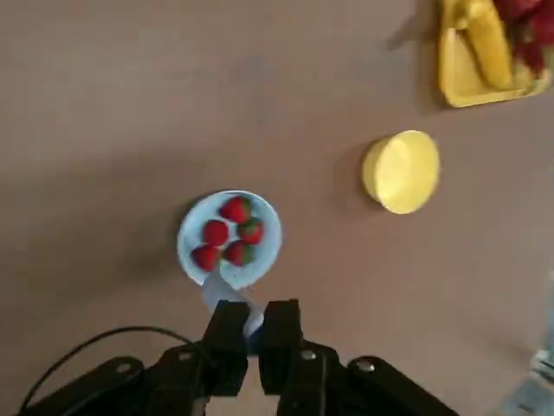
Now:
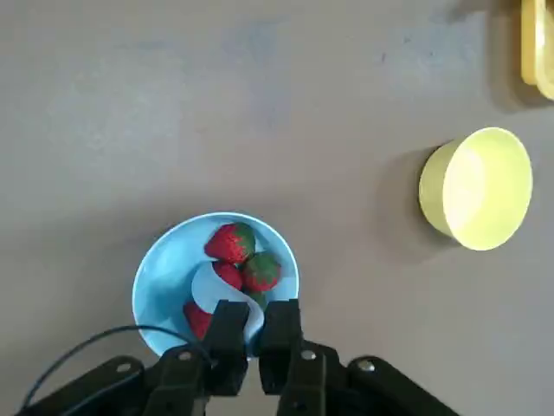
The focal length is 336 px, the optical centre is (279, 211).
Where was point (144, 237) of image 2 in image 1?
[175, 206]
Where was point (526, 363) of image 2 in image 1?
[433, 292]
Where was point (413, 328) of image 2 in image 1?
[355, 267]
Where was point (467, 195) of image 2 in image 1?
[396, 175]
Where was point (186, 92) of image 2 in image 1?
[203, 106]
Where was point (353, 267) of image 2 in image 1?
[315, 225]
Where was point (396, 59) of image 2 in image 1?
[349, 78]
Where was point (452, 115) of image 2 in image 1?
[388, 118]
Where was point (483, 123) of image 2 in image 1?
[407, 123]
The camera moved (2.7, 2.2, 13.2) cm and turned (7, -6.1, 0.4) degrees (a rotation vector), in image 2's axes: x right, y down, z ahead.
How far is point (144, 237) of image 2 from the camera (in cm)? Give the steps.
Match in image 1: (175, 206)
Lens distortion: small
Without the rotation = (175, 206) rotated by (-7, 6.1, -0.4) degrees = (213, 247)
Parallax in x = 213 - 144 = 69 px
Pixels from centre = 213 - 279 = -66 px
Depth = (focal length · move right - pixels from centre · move ahead) / parallax = (336 · 2.7 - (-66) · 13.2) / 69 = (907.2 - (-871.2)) / 69 = 1778.4 / 69 = 25.8 cm
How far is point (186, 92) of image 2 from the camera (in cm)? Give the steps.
Match in image 1: (203, 106)
Lens distortion: small
Without the rotation = (203, 106) rotated by (-7, 6.1, -0.4) degrees = (241, 151)
Parallax in y = 151 - 92 = 59 px
Pixels from centre = 151 - 211 = -60 px
Depth = (focal length · move down - pixels from centre · move ahead) / parallax = (336 · 2.2 - (-60) · 13.2) / 59 = (739.2 - (-792)) / 59 = 1531.2 / 59 = 26.0 cm
